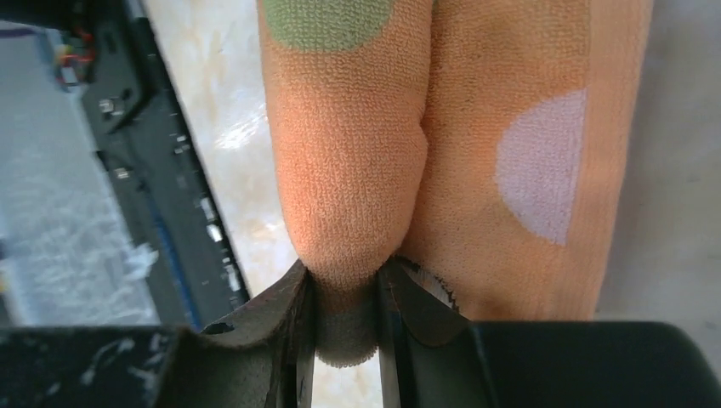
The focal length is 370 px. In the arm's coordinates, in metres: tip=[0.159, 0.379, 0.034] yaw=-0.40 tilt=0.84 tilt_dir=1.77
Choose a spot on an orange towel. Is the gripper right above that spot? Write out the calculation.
Orange towel: at (451, 102)
Going straight down, the gripper lands at: (375, 244)
Offset right in the image: about 0.039 m
Offset up in the image: about 0.060 m
Image right, in the arm's axes = (cos(yaw), sin(yaw)) = (cos(-0.40), sin(-0.40)) = (0.921, -0.389)
Image up, in the arm's axes = (-sin(yaw), cos(yaw)) = (0.389, 0.921)
Move = offset right * image right + offset up * image up = 0.039 * (0.921, -0.389) + 0.060 * (0.389, 0.921) = (0.059, 0.040) m
Goal = tip + move = (0.159, 0.379) + (0.059, 0.040) = (0.218, 0.419) m
Distance to move = sqrt(0.059^2 + 0.040^2) = 0.071 m
Lined up (within 0.02 m)? 0.071 >= 0.02, so no
